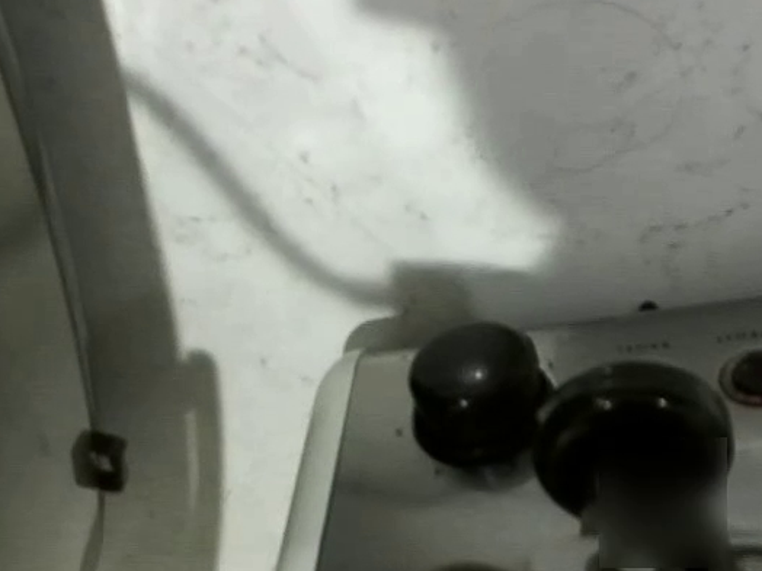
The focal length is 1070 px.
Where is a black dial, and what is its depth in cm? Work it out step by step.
Position in the image: (473, 387)
Endpoints: (475, 324), (487, 466)
Span in the image = sqrt((487 - 475)**2 + (466 - 324)**2) = 143 px
Physical span ~ 2.8 cm
Depth = focal length * physical span / span in the image = 1070 * 2.8 / 143 = 21.0 cm
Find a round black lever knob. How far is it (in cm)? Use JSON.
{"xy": [633, 410], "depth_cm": 16.4}
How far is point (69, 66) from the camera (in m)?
0.223
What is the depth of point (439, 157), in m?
0.233
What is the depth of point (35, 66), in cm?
22.4
